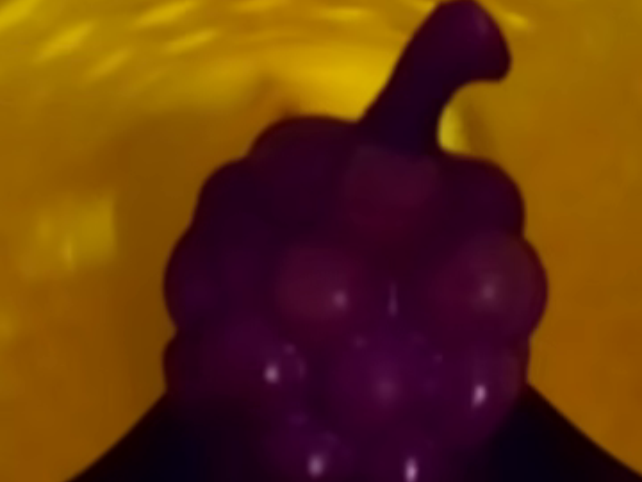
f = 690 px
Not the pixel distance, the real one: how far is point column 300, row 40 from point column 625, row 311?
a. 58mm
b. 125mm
b.

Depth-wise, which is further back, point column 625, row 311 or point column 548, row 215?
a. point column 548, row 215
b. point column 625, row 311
a.

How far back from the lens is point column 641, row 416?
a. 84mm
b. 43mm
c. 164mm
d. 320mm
c.

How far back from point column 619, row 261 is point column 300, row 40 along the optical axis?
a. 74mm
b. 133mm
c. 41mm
c.

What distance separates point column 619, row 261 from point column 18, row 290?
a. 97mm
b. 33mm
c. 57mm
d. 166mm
d.

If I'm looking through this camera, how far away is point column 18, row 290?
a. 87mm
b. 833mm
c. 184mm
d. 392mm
c.

